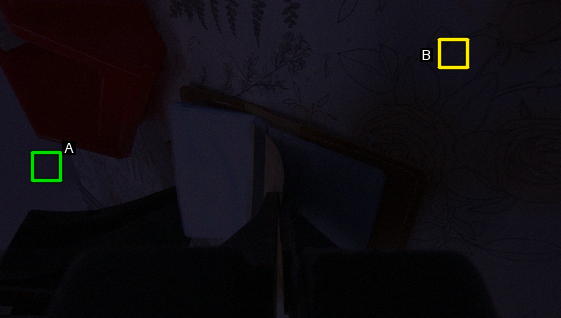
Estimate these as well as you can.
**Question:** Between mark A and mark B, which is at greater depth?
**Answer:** My answer is mark A.

